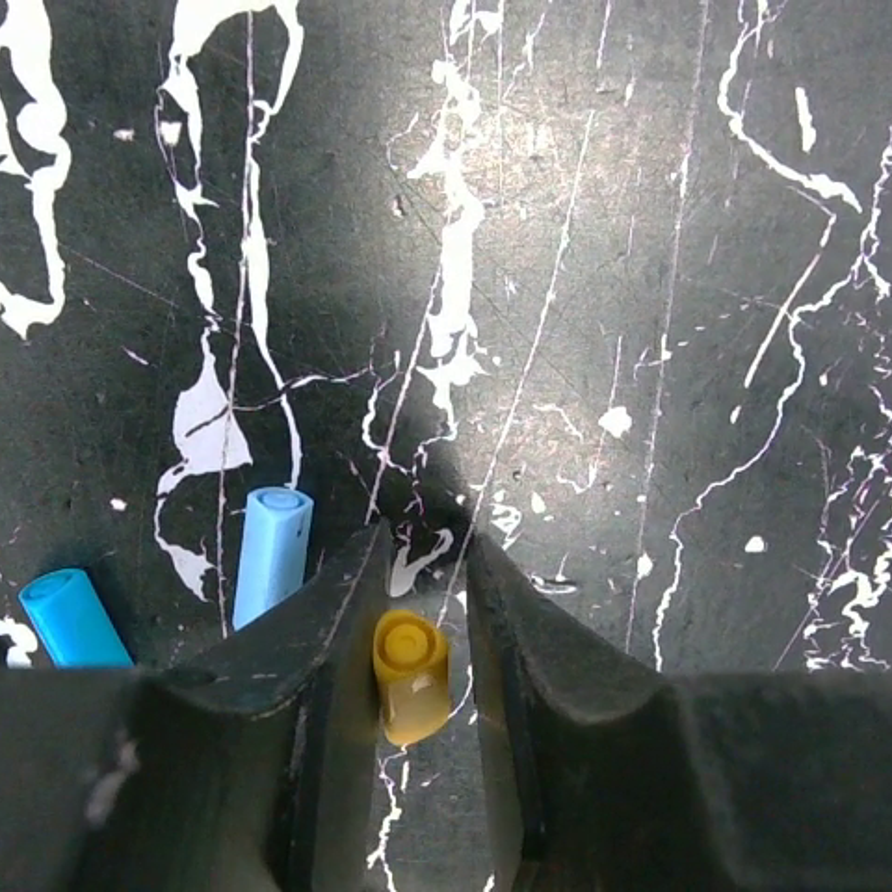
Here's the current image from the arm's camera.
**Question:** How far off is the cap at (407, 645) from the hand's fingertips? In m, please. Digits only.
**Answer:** 0.029

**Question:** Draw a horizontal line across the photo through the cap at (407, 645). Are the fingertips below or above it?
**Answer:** above

